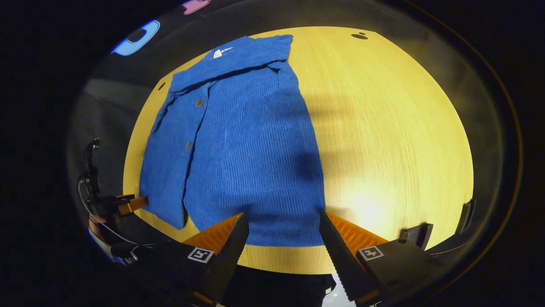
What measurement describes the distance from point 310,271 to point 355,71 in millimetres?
365

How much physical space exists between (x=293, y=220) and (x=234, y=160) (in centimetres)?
11.1

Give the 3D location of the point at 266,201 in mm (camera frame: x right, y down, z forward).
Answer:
(-7, 61, 156)

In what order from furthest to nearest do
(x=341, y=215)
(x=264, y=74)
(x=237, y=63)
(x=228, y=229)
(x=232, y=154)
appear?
(x=237, y=63) → (x=264, y=74) → (x=232, y=154) → (x=341, y=215) → (x=228, y=229)

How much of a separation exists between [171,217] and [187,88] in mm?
351

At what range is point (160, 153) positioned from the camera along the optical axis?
10.56 inches

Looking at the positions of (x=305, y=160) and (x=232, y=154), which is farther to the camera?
(x=232, y=154)

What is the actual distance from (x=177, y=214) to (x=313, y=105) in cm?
30.1

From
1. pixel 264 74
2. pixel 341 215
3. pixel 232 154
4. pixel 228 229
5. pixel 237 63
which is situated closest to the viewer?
pixel 228 229

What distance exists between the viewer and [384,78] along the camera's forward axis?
17.6 cm

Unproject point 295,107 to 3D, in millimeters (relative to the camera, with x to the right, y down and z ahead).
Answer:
(31, -71, 190)

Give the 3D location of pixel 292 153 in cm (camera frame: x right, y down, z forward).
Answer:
(2.3, -0.1, 16.8)

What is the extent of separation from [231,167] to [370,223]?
0.189m

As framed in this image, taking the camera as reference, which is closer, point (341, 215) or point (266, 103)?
point (341, 215)

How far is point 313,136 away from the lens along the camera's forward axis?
0.554ft

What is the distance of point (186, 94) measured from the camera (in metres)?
0.313

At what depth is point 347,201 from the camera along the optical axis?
140 millimetres

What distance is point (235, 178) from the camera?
177 millimetres

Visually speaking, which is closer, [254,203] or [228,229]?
[228,229]

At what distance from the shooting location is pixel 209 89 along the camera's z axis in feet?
0.916

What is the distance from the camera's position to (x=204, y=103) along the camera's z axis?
26.3 cm

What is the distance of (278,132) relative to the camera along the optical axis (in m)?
0.182

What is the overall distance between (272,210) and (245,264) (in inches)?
4.42
